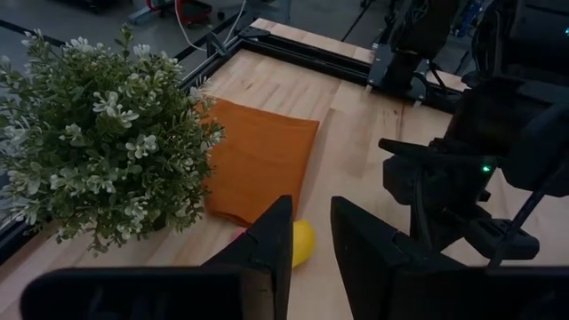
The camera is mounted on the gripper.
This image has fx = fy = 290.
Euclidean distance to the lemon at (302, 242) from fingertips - 230 millimetres
